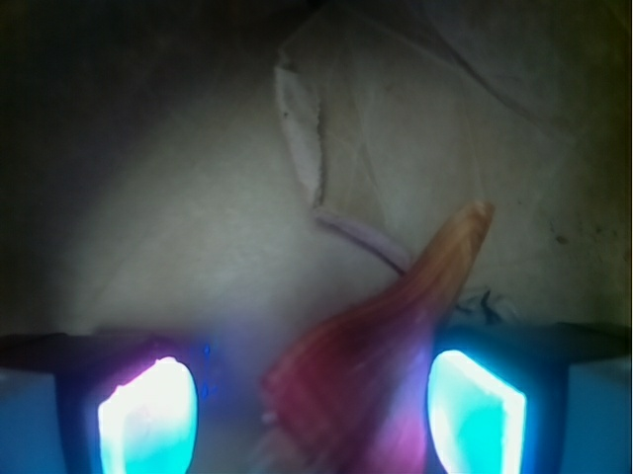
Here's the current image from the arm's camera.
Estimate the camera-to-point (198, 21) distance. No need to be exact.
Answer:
7 cm.
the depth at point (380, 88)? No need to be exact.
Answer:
8 cm.
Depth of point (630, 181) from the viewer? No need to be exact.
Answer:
8 cm.
